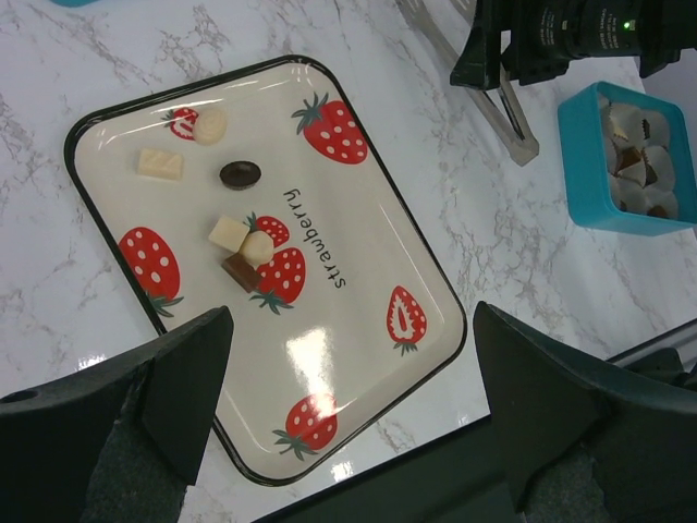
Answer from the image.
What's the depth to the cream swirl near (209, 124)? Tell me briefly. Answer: 0.388 m, roughly.
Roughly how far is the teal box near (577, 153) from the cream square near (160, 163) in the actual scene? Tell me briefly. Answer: About 0.502 m, straight-line.
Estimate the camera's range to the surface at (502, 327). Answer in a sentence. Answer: I'd say 0.121 m.
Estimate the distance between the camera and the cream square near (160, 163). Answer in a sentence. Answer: I'd estimate 0.366 m.
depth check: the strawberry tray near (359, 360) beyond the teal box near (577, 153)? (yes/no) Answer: no
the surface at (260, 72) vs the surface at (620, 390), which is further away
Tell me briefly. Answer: The surface at (260, 72), I'd say.
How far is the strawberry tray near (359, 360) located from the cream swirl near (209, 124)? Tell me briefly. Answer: ~0.261 m
